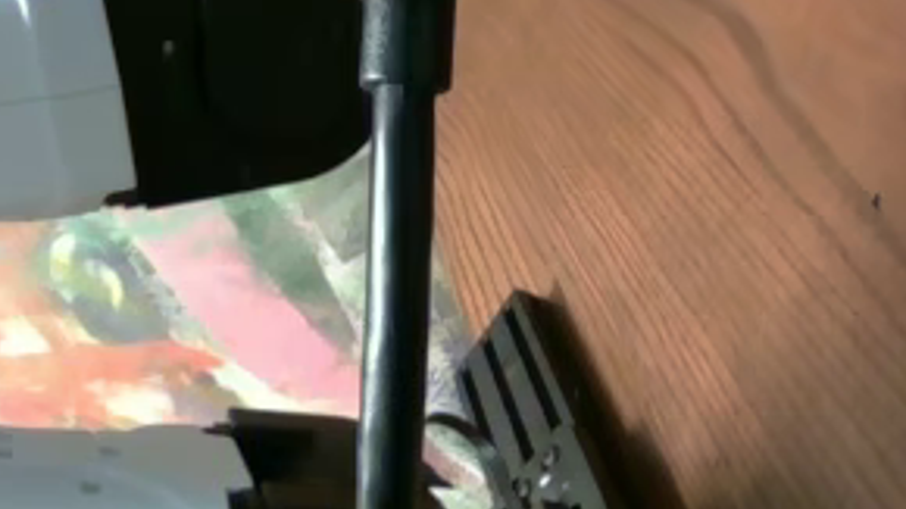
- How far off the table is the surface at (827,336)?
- 0.0 in
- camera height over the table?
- 10.2 in
